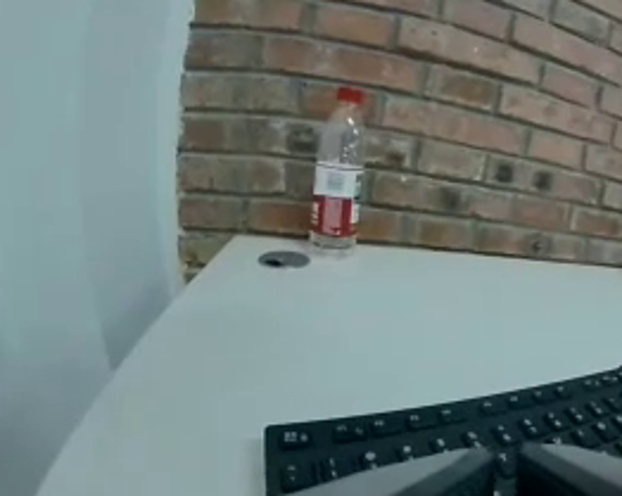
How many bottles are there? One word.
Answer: One
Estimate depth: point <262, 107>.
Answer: About 541 mm
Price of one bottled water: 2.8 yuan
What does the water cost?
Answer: The bottled water costs 2.8 yuan.
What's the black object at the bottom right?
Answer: It's a computer keyboard.
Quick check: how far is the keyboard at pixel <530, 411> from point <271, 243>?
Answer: About 441 mm
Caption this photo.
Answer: A plastic bottle and a black keyboard sit on a white desk against a brick wall.
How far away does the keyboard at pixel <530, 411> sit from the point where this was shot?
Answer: About 179 mm
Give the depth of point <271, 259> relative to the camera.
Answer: About 503 mm
